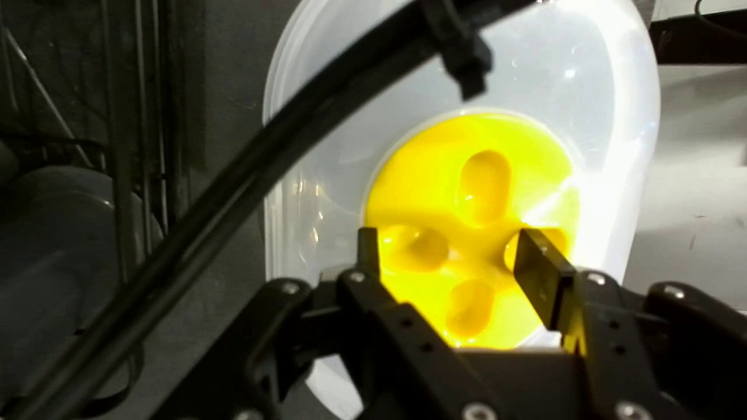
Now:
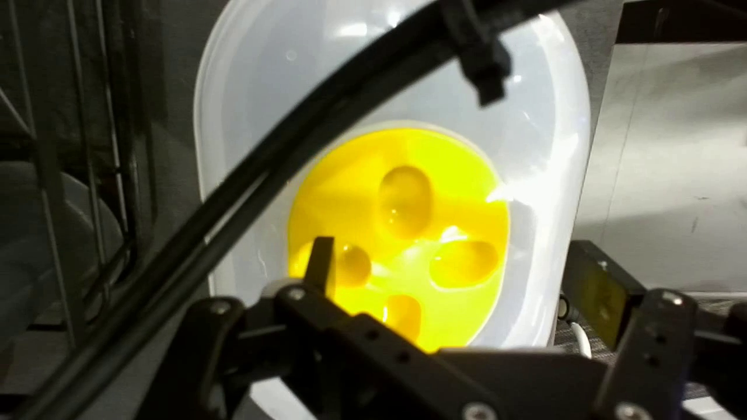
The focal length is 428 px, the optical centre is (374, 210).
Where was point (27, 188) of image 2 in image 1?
[74, 193]
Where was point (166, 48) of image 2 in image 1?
[208, 58]
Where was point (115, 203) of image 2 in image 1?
[159, 212]
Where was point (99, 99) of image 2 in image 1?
[149, 107]
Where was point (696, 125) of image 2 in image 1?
[692, 144]
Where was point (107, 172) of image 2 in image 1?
[153, 179]
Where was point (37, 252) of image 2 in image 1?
[84, 257]
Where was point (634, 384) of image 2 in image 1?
on the gripper
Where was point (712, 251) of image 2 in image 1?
[709, 269]
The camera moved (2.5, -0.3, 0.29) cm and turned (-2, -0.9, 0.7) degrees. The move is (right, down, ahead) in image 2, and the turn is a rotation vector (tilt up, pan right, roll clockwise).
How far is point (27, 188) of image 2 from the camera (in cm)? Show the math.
Same point in image 1: (74, 193)
Lens distortion: small
With the camera's turn undone = (74, 193) rotated by (2, 0.9, -0.7) degrees = (83, 182)
Parallax in x = 83 - 27 = 56 px
Pixels from centre = 83 - 374 = -291 px
Depth = (focal length * move right - pixels from centre * move ahead) / parallax = (428 * 2.5 - (-291) * 0.29) / 56 = (1070 - (-84.39)) / 56 = 1154.39 / 56 = 20.6 cm
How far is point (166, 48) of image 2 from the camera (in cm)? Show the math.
Same point in image 1: (208, 58)
Lens distortion: small
With the camera's turn undone = (208, 58) rotated by (2, 0.9, -0.7) degrees = (212, 44)
Parallax in x = 212 - 166 = 46 px
Pixels from centre = 212 - 374 = -162 px
Depth = (focal length * move right - pixels from centre * move ahead) / parallax = (428 * 2.5 - (-162) * 0.29) / 46 = (1070 - (-46.98)) / 46 = 1116.98 / 46 = 24.3 cm
